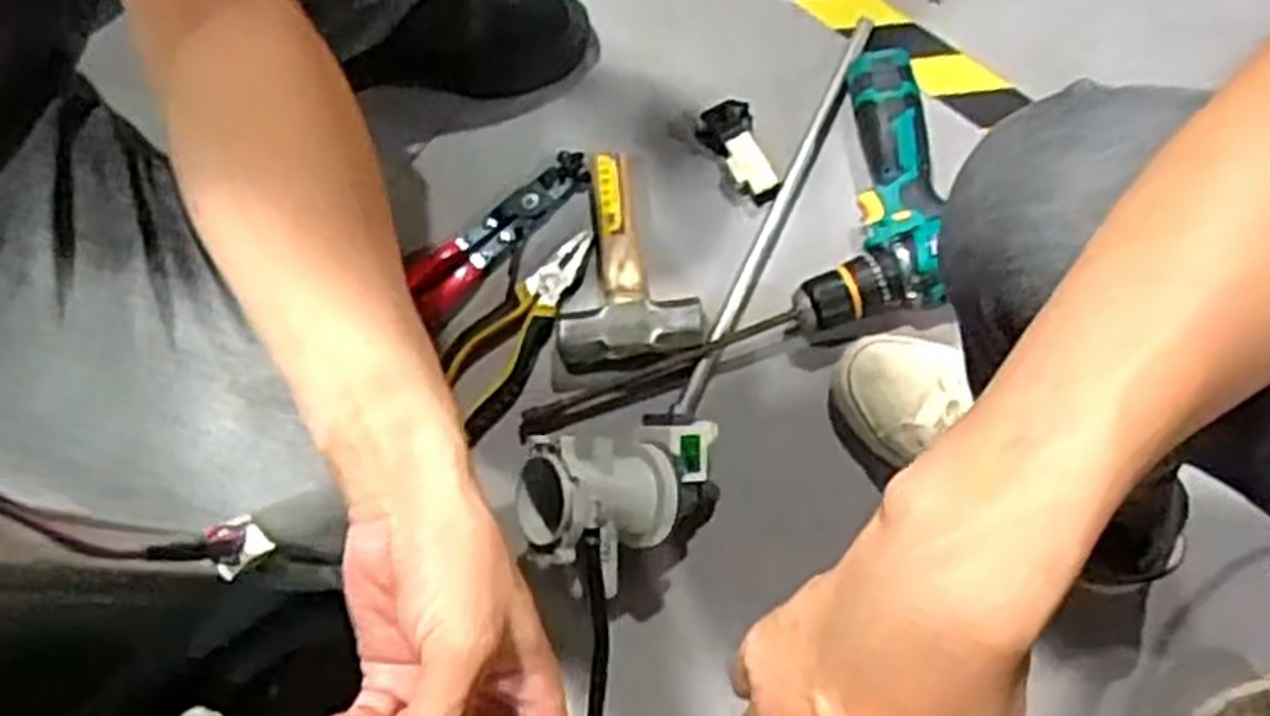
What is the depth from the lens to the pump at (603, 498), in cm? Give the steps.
Opposite edges: (515, 504), (716, 503)
Physical size parallel to the image plane ≈ 14.3 cm
Size in pixels = √((716 - 515)² + (504 - 503)²) = 201 px
Focal length ≈ 1040 px
Distance = focal length · physical size / size in pixels = 1040 · 14.3 / 201 = 74.0 cm
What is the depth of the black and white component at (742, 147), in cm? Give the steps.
Opposite edges: (715, 104), (759, 207)
Physical size parallel to the image plane ≈ 9.1 cm
Size in pixels = √((759 - 715)² + (207 - 104)²) = 112 px
Distance = focal length · physical size / size in pixels = 1040 · 9.1 / 112 = 84.5 cm
